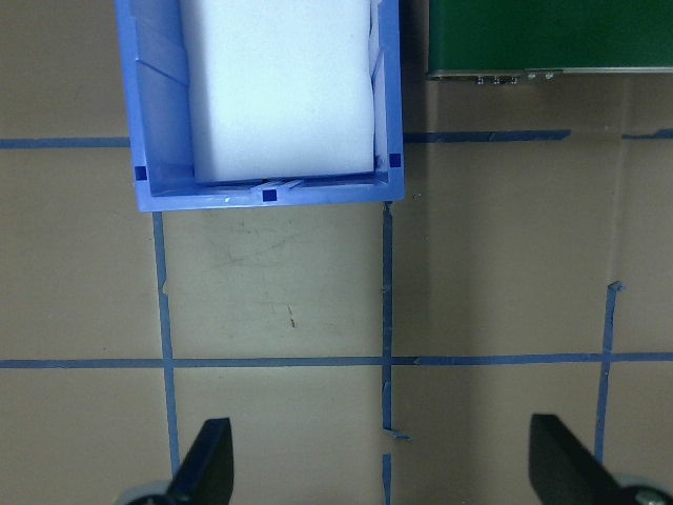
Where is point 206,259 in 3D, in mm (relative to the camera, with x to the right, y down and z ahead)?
(-142, 7, 515)

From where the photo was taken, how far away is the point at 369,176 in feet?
1.517

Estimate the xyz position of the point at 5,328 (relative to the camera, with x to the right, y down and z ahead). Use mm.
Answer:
(-368, 83, 532)

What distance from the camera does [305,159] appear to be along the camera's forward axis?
1.513 feet

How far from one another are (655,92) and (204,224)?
471 millimetres

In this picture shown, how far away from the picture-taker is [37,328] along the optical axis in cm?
53.2

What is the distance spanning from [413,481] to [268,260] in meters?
0.303

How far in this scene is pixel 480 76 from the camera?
16.50 inches

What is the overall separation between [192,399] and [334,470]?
0.592 ft

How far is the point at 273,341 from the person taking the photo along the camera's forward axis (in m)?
0.530

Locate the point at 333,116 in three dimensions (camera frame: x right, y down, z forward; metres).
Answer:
(-0.006, -0.128, 0.454)

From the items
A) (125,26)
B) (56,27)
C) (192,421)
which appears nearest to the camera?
(125,26)

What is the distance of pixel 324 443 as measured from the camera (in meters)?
0.551

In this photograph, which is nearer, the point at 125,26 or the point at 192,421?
the point at 125,26

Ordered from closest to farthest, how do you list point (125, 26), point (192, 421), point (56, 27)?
point (125, 26) → point (56, 27) → point (192, 421)

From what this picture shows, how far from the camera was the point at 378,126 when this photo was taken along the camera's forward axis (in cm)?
42.7

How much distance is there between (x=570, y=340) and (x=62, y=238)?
0.552 m

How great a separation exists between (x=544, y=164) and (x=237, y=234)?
322 millimetres

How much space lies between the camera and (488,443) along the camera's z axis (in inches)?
21.54

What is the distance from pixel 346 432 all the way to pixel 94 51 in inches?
18.82

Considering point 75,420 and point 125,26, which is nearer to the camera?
point 125,26

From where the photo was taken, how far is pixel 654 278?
0.510m
